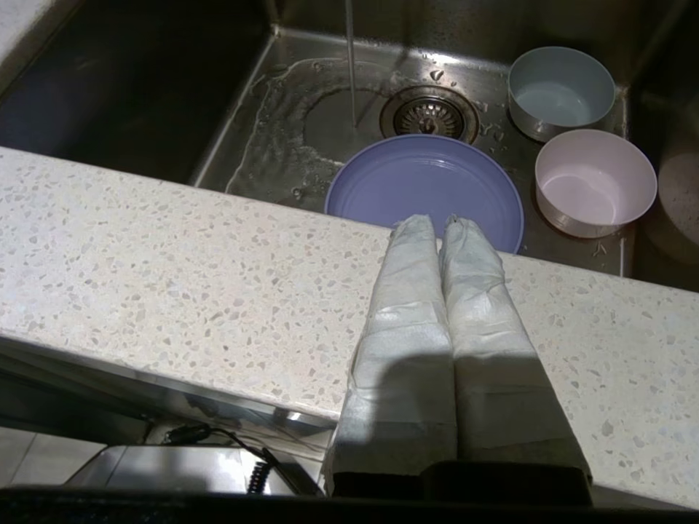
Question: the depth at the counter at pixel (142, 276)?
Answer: 23.7 centimetres.

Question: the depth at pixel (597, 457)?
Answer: 18.5 centimetres.

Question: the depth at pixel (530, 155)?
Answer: 52.3 centimetres.

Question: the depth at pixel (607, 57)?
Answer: 52.8 centimetres.

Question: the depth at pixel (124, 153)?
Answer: 42.9 centimetres.

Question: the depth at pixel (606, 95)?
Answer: 50.6 centimetres.

